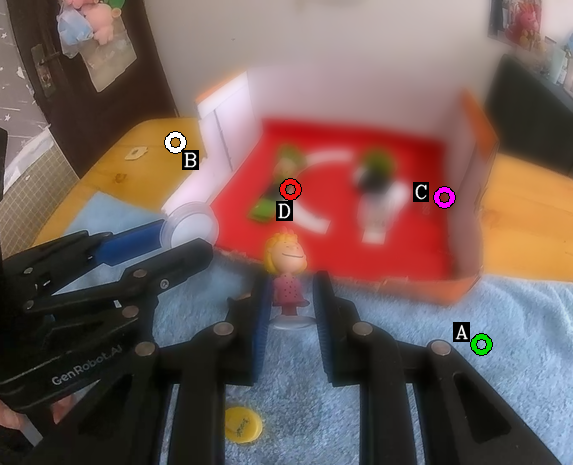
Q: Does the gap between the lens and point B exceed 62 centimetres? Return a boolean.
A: false
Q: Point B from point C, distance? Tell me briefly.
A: Best guess: 42 centimetres.
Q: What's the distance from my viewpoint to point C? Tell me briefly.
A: Around 25 centimetres.
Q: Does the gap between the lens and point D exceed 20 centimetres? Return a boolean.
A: true
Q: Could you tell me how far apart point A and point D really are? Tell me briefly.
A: My estimate is 25 centimetres.
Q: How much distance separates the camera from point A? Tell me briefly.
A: Its depth is about 15 centimetres.
